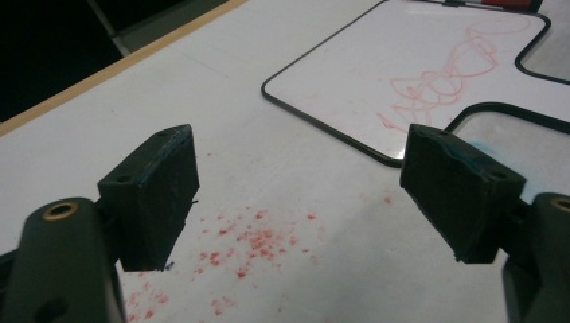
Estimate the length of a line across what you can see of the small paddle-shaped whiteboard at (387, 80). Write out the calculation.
Real size ≈ 18.4 cm
Edges: (286, 103), (520, 51)
Apparent size = √((520 − 286)² + (103 − 51)²) = 240 px
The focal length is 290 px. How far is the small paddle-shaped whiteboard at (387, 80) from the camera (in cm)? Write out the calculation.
Distance = focal length × real size ÷ apparent size = 290 × 18.4 ÷ 240 = 22.2 cm
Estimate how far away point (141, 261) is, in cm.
7.7
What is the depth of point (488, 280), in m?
0.132
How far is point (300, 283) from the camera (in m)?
0.151
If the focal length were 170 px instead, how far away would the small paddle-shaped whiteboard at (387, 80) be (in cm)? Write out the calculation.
Distance = focal length × real size ÷ apparent size = 170 × 18.4 ÷ 240 = 13.0 cm
